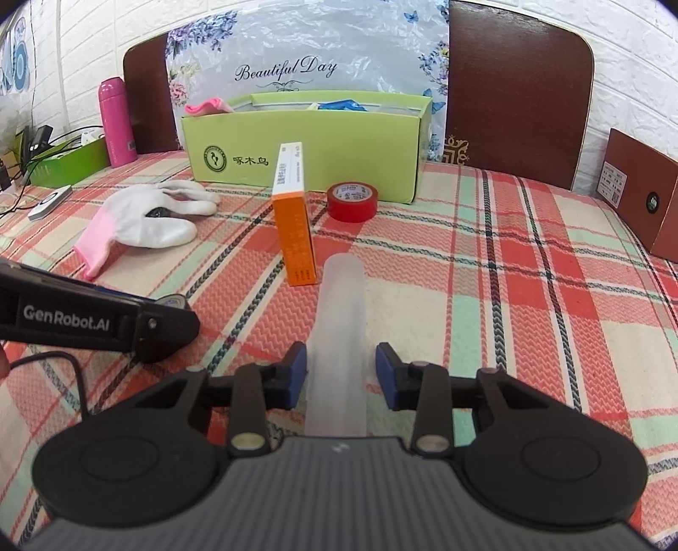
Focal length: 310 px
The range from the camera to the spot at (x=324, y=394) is 117 mm.
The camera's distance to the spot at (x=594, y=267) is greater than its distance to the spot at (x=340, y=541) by 185 mm.
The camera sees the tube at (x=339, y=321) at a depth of 147 mm.
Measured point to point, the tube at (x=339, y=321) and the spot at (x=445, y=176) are 281 mm apart.
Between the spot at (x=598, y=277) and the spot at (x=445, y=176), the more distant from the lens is the spot at (x=445, y=176).
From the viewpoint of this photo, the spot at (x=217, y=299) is 200 mm away.
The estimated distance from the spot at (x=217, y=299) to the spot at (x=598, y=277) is 309 mm.
